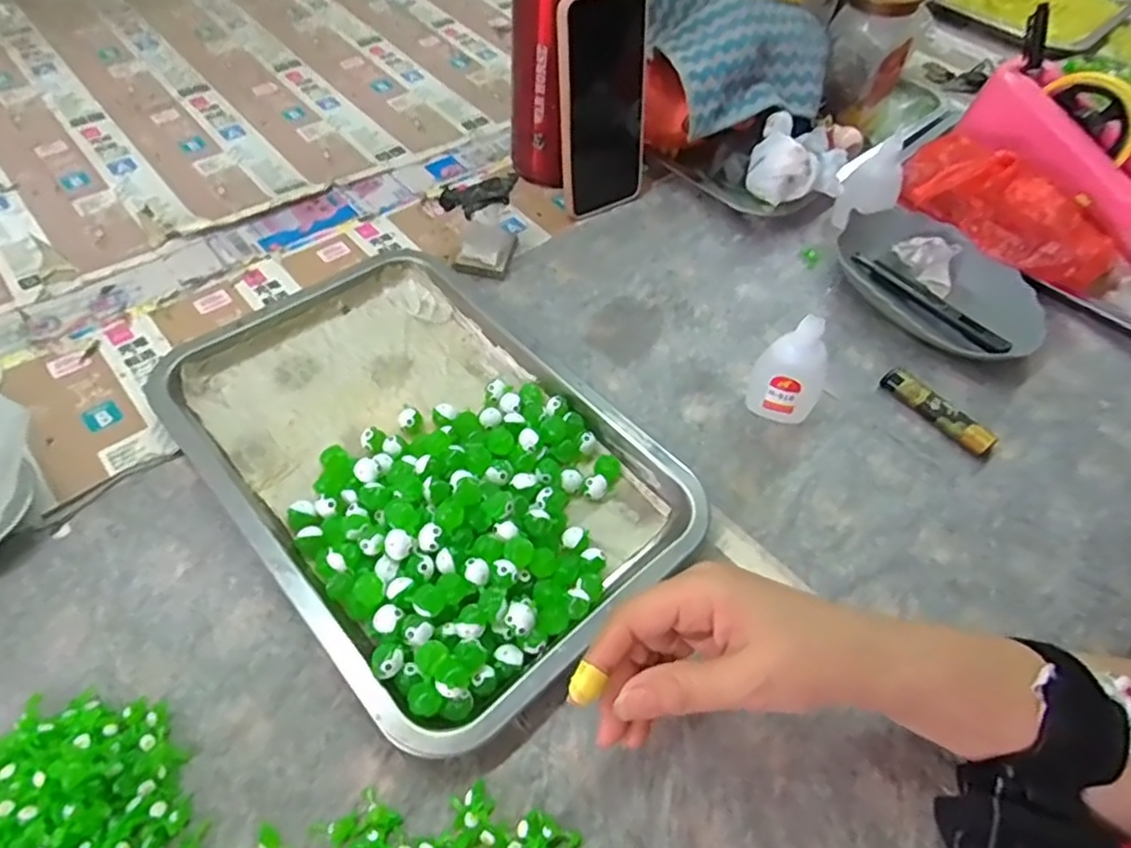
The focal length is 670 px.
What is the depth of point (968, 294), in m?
0.51
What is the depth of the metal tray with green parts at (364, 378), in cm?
40.0
